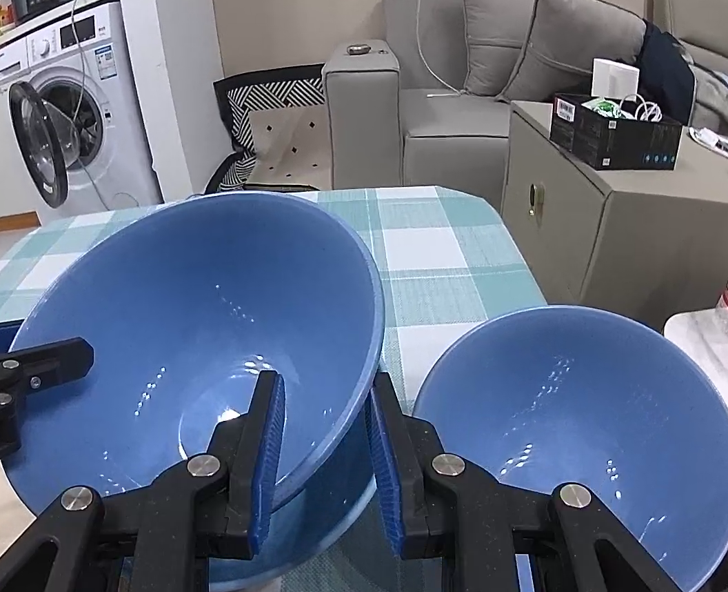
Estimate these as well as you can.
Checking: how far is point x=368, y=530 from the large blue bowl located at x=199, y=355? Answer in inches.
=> 5.3 inches
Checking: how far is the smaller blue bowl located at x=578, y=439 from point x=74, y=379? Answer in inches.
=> 10.5 inches
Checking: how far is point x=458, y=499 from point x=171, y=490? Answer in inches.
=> 2.1 inches
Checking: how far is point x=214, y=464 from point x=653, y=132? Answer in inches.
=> 24.8 inches
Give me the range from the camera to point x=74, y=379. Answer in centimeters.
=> 15.5 centimeters
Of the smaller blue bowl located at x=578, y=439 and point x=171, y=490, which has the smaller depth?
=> point x=171, y=490
